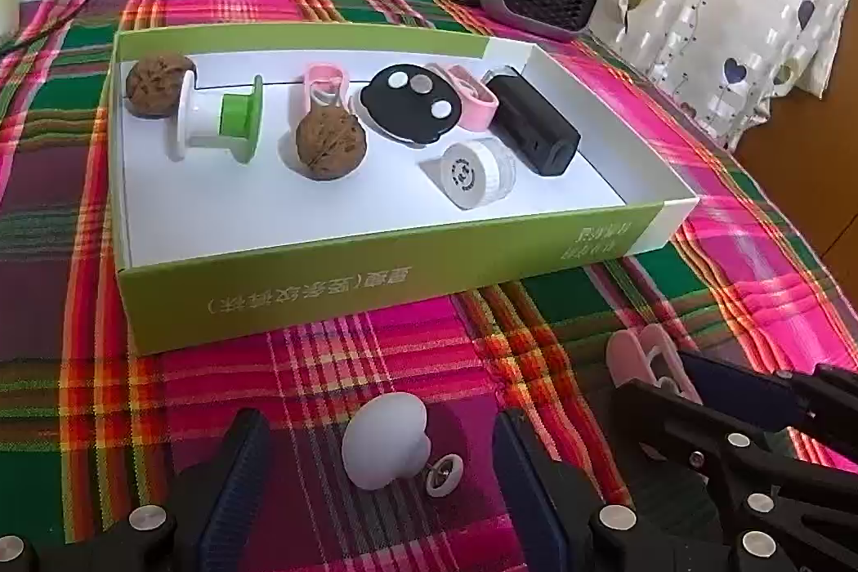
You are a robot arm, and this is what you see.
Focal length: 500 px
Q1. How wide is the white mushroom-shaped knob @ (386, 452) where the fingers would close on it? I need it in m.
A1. 0.021

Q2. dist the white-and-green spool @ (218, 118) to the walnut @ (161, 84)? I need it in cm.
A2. 3.9

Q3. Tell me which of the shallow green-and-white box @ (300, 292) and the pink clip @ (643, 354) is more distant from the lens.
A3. pink clip

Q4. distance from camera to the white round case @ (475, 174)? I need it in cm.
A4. 18.9

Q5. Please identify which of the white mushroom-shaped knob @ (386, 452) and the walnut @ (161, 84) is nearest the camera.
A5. white mushroom-shaped knob

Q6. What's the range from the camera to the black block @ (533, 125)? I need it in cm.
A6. 23.1

